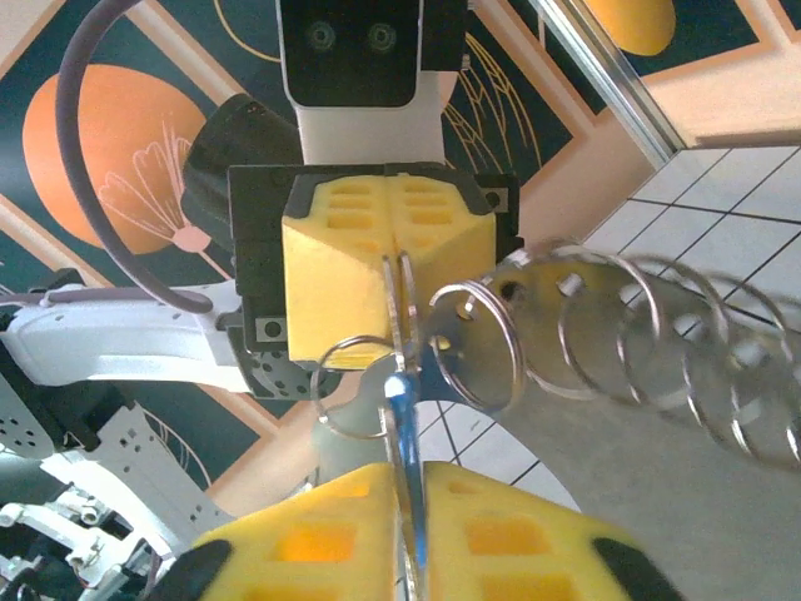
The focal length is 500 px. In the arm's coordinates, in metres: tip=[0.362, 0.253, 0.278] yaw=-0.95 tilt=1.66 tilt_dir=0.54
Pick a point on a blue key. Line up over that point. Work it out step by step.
Blue key: pixel (402, 407)
Going straight down, the gripper lands: below the picture
Gap right in the picture ≈ 0.014 m
Gap up in the picture ≈ -0.008 m (measured parallel to the ground, though from here the point appears above the landing spot)
Picture right, in the arm's axes = (cos(yaw), sin(yaw)) = (cos(-0.95), sin(-0.95)) = (0.582, -0.813)
Picture up, in the arm's axes = (-sin(yaw), cos(yaw)) = (0.813, 0.582)
Move = gap right × picture right + gap up × picture up = 0.014 × (0.582, -0.813) + (-0.008) × (0.813, 0.582) = (0.002, -0.016) m
New position = tip + move = (0.362, 0.253) + (0.002, -0.016) = (0.364, 0.237) m
Distance to move = √(0.002² + (-0.016)²) = 0.016 m
Lined up already (within 0.02 m)? 0.016 < 0.02, so yes
